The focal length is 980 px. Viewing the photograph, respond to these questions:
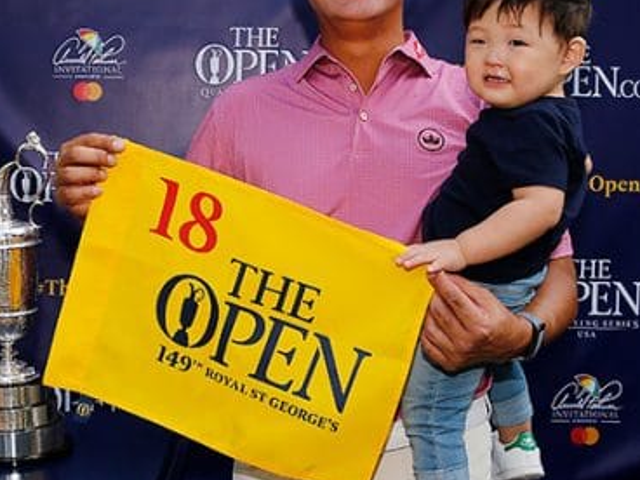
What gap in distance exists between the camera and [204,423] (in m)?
1.65

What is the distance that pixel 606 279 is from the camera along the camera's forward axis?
294cm

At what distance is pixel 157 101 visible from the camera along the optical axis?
2903 mm

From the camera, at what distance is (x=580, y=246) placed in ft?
9.63

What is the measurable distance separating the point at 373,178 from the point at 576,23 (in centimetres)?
43

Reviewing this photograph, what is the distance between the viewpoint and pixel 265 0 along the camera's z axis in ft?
9.40

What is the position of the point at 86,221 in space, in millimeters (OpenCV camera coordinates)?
(-404, -31, 1669)

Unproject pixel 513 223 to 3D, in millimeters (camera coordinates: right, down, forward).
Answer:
(293, -26, 1498)

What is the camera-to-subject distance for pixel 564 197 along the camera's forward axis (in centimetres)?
157

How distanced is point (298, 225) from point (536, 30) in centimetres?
48

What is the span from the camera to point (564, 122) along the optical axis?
155 centimetres

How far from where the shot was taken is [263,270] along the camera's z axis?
1.63 m

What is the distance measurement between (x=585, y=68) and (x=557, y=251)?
1.20 metres

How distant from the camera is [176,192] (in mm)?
1646

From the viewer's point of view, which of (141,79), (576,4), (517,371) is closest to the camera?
(576,4)

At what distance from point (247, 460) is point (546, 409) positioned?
1.56 m

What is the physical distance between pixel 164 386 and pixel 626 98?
5.97 ft

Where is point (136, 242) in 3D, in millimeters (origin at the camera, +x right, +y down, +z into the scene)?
(-315, 5, 1660)

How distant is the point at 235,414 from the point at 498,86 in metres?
0.69

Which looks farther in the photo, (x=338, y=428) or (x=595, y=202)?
(x=595, y=202)

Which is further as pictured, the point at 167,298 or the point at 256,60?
the point at 256,60

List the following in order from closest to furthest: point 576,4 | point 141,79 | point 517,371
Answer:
1. point 576,4
2. point 517,371
3. point 141,79

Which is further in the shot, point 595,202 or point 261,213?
point 595,202
